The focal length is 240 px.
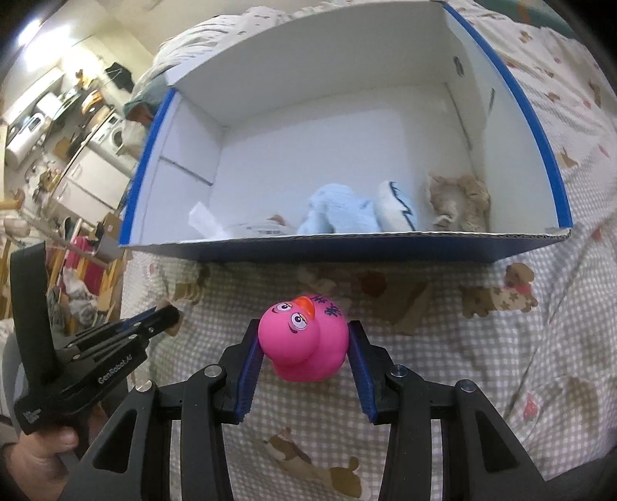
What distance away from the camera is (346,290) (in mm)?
193

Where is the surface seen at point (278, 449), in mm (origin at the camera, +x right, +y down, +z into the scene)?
(-21, 138, 141)

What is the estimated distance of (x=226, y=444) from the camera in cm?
15.9

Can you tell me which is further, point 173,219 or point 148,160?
point 173,219

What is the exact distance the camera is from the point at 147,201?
0.208 meters

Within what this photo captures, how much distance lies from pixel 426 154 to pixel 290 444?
276mm

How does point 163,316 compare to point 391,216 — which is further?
point 163,316

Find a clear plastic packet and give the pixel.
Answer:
(247, 227)

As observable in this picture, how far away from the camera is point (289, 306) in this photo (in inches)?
4.03

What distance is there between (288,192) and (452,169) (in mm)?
169

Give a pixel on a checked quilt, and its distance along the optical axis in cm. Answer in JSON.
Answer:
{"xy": [453, 347], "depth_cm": 13.4}

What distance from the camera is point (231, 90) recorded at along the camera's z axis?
0.767 feet

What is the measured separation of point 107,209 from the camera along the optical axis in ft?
5.819

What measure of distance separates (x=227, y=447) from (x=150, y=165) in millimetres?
296

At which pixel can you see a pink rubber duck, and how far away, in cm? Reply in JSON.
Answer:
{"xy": [303, 341], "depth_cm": 9.2}

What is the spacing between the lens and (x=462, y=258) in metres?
0.146

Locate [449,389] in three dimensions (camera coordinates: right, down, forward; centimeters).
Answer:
(5.2, 4.5, 6.8)

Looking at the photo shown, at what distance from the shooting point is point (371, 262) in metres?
0.188

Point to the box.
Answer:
[347, 251]

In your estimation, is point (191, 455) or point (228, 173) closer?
point (191, 455)

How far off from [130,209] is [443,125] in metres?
0.335
